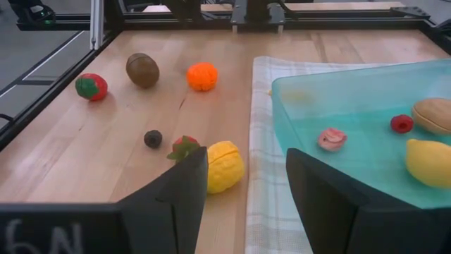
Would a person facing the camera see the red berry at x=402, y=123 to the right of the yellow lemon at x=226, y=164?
no
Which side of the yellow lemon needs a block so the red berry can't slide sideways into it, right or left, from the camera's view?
right
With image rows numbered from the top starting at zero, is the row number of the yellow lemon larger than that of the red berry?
yes
